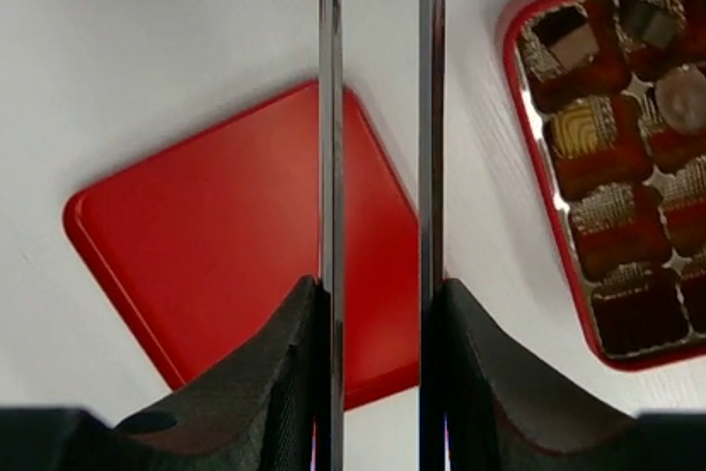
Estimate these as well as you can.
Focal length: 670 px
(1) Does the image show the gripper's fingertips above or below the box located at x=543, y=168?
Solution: below
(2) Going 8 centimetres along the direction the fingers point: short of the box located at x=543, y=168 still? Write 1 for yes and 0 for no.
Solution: 1
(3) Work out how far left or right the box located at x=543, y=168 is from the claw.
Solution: 0.069 metres to the right
